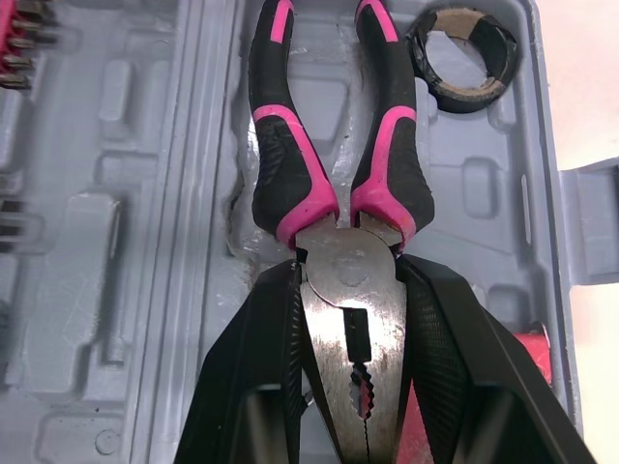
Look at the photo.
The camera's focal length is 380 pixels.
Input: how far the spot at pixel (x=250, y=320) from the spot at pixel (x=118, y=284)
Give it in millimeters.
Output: Looks like 77 mm.
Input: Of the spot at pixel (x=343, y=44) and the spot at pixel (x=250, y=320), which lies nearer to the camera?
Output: Closer: the spot at pixel (x=250, y=320)
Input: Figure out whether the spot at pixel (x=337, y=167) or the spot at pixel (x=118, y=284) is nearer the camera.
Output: That's the spot at pixel (x=118, y=284).
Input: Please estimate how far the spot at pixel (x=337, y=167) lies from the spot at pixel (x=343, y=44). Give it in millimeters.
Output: I get 56 mm.
